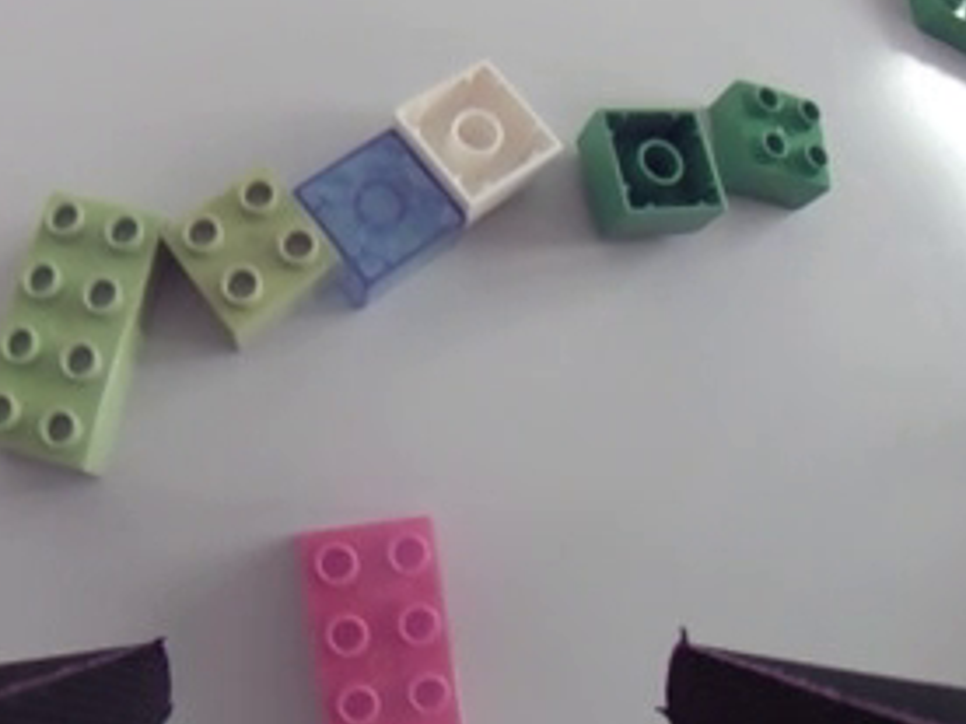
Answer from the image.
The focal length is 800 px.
**Robot gripper fingers open to 2.7 in: is the light green brick at [250, 250] too wide to fit between them? Format: JSON**
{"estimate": false}

**The long green brick at [64, 355]: which way does the light green brick at [250, 250] have to move to get there, right or left? Format: JSON**
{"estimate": "left"}

